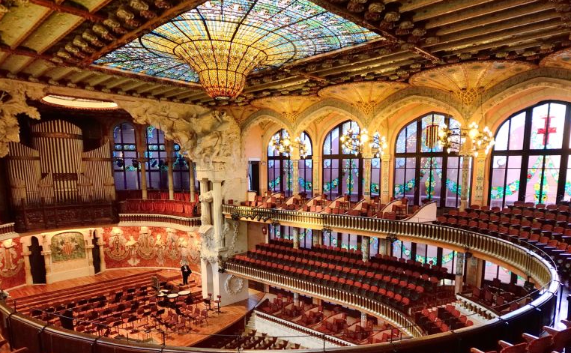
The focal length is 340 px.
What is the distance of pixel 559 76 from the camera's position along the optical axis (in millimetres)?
10036

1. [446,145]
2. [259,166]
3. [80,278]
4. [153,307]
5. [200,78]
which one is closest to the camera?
[200,78]

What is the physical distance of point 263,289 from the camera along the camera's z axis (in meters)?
18.6

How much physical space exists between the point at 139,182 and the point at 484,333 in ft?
64.7

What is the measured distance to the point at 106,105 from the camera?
1852cm

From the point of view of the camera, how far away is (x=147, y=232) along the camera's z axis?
1922cm

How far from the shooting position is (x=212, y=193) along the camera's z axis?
17654 millimetres

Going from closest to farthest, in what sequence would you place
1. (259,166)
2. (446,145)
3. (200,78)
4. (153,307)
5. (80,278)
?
(200,78)
(446,145)
(153,307)
(80,278)
(259,166)

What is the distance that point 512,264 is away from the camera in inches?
325

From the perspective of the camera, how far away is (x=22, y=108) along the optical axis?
41.4 feet

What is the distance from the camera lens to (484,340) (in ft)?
14.9

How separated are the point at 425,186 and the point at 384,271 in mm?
4654

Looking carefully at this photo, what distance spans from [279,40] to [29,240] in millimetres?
15496

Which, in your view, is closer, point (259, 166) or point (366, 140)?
point (366, 140)

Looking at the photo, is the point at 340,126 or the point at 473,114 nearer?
the point at 473,114

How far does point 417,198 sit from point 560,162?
5363 millimetres

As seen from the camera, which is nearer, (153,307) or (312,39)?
(312,39)

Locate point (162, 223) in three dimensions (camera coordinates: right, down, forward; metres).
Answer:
(-6.65, 2.63, 18.96)

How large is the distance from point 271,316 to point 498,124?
12353 millimetres

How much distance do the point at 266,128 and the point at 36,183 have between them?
11500 mm

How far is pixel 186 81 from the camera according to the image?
12965 millimetres

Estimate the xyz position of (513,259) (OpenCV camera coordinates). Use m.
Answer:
(5.95, 2.17, 8.31)

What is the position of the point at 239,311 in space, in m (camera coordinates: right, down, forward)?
(-2.15, 6.46, 16.06)
